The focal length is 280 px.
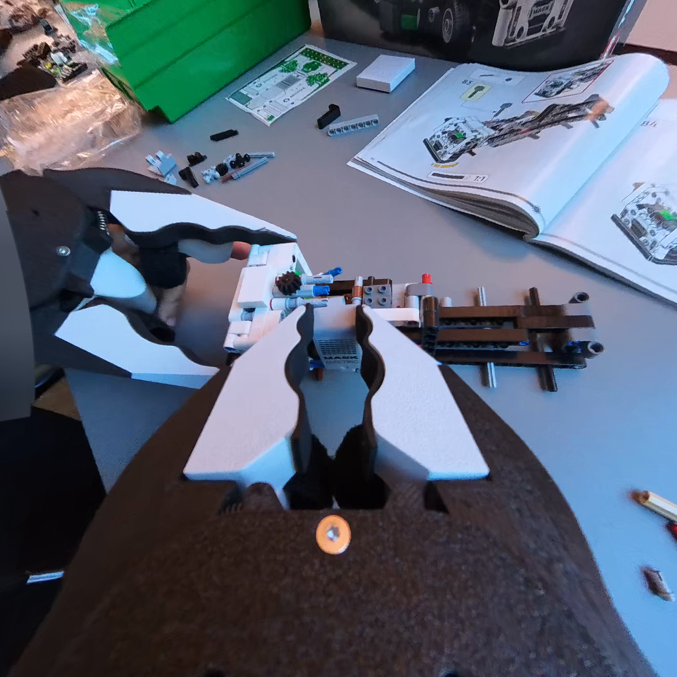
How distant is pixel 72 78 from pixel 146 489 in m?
0.941

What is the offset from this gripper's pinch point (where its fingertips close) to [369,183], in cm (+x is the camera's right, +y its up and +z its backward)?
(3.0, 13.4, -12.0)

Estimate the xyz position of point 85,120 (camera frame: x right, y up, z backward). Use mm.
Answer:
(-358, 309, -403)

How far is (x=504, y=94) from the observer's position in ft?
0.906

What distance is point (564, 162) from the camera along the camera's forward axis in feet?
0.668

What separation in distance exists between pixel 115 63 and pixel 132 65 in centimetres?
4.9

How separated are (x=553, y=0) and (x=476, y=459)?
389 millimetres

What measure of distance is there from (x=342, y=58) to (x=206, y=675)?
0.540 metres

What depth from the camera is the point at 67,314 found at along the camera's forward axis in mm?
143

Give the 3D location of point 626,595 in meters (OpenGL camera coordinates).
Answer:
(0.131, -0.117, -0.129)

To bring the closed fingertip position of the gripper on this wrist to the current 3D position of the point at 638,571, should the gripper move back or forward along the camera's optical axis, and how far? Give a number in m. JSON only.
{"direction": "back", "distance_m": 0.021}

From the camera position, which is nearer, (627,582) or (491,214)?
(627,582)

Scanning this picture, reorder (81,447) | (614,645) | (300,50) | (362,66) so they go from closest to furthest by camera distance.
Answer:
(614,645) → (81,447) → (362,66) → (300,50)

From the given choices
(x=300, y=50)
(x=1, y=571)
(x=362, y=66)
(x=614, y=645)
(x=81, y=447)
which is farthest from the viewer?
(x=300, y=50)

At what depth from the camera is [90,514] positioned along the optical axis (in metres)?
0.198

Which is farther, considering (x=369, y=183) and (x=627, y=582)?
(x=369, y=183)

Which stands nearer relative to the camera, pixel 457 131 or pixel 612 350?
pixel 612 350

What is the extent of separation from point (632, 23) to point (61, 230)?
48.1cm

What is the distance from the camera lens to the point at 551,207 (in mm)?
200

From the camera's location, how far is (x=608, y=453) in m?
0.151

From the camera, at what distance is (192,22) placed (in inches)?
13.51

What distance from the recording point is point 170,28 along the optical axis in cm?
33.4

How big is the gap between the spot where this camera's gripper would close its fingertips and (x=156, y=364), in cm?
9.8

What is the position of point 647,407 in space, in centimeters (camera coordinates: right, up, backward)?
(16.9, -3.8, -15.6)

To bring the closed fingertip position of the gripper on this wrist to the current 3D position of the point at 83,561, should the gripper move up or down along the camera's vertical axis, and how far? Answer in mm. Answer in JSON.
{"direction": "down", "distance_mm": 54}

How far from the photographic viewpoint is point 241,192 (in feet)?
1.006

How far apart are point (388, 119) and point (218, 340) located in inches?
11.47
